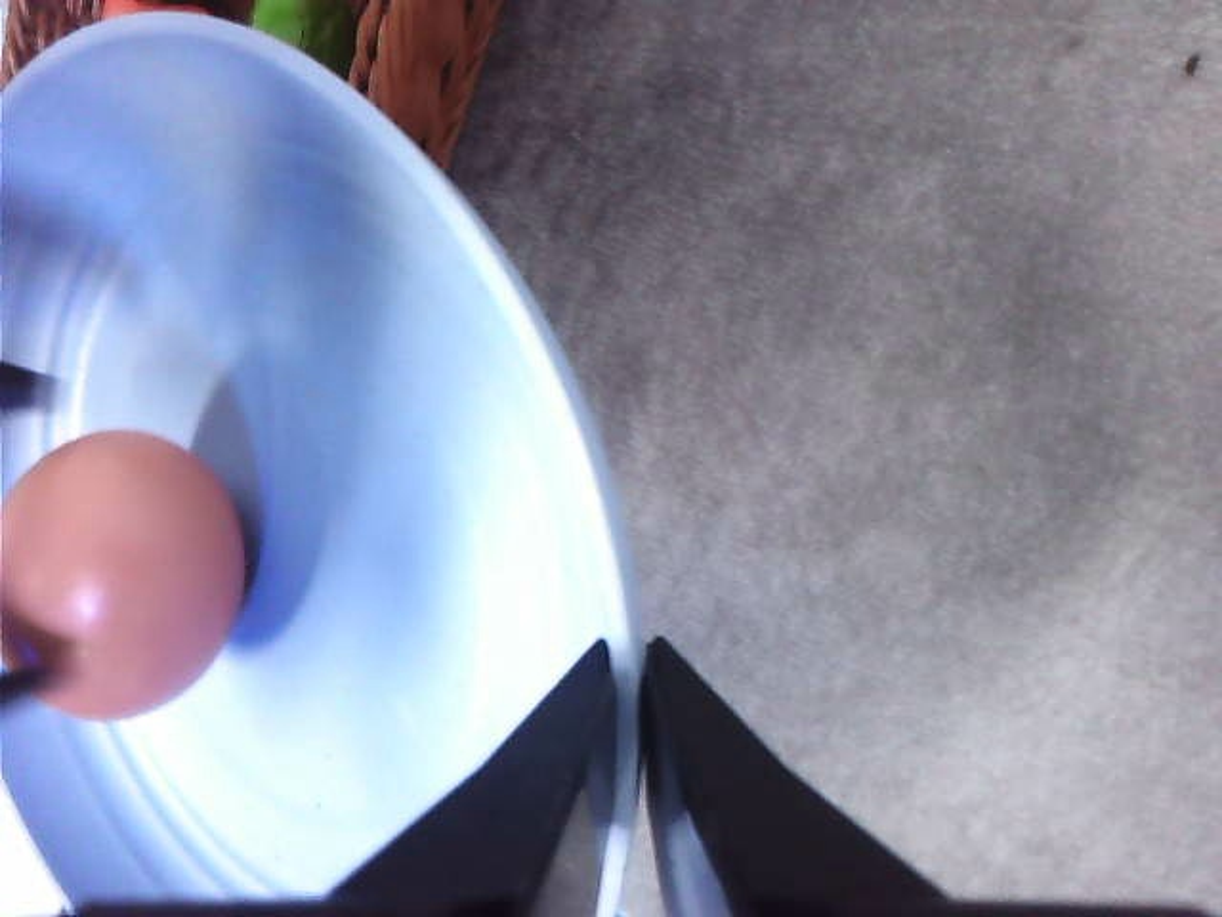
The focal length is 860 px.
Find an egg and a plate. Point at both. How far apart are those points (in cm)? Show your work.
Egg: pixel (121, 539), depth ≈ 16.4 cm
Plate: pixel (249, 277), depth ≈ 16.6 cm
Gap in the image plane ≈ 5.5 cm
Depth gap = 16.6 - 16.4 = 0.2 cm
Distance = √(gap in the image plane² + depth gap²) = √(5.5² + 0.2²) = 5.5 cm
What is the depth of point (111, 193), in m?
0.166
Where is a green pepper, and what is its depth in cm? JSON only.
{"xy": [319, 27], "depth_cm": 26.6}
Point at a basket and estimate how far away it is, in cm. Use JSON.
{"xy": [417, 58], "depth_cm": 22.6}
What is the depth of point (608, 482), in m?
0.108
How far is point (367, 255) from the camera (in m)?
0.147
